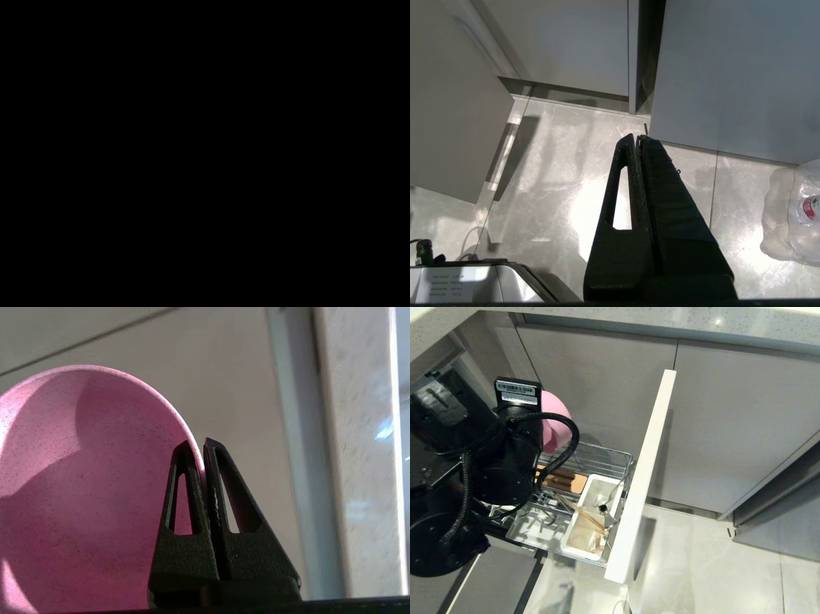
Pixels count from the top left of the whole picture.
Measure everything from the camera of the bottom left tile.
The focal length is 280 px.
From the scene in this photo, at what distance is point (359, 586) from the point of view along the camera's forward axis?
26.5cm

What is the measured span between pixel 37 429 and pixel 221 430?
171 millimetres

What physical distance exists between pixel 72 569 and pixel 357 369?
0.234 metres

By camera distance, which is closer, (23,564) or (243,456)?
(23,564)

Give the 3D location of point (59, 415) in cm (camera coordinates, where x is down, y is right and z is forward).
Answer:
(-2.5, -8.2, 14.9)

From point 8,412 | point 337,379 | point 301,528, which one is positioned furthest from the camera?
point 301,528

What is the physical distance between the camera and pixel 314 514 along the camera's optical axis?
274 millimetres

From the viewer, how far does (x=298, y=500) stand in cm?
28.4

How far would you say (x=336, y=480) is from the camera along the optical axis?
9.47 inches

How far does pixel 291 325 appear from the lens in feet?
0.746

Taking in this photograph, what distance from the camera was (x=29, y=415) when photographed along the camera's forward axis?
14.1cm

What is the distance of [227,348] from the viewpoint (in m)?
0.251

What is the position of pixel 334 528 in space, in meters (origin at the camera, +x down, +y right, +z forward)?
(0.064, 0.120, 0.267)

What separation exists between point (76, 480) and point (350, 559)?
0.800 ft

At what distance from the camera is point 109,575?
16.1 cm

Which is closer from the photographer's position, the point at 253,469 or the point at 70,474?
the point at 70,474

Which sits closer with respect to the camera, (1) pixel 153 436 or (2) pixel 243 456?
(1) pixel 153 436

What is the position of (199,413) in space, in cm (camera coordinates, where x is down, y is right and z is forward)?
(-4.6, -0.6, 27.7)

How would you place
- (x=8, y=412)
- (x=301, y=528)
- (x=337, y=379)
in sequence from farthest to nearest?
(x=301, y=528), (x=337, y=379), (x=8, y=412)

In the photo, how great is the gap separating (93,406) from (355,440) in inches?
7.64

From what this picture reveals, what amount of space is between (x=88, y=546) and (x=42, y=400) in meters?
0.091

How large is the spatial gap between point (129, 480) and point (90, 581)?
2.51 inches

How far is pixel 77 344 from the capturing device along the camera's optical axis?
0.916ft
